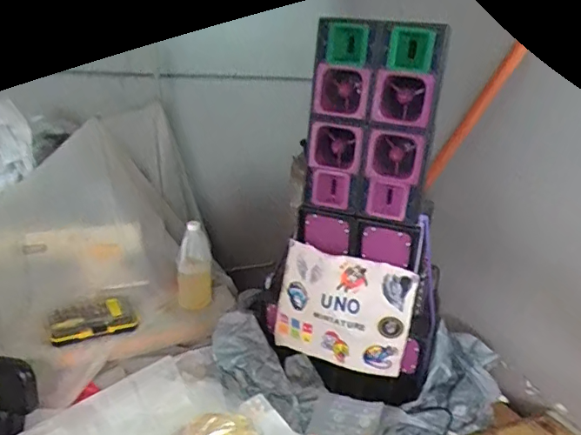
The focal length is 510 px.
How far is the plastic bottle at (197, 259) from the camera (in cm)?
130.6
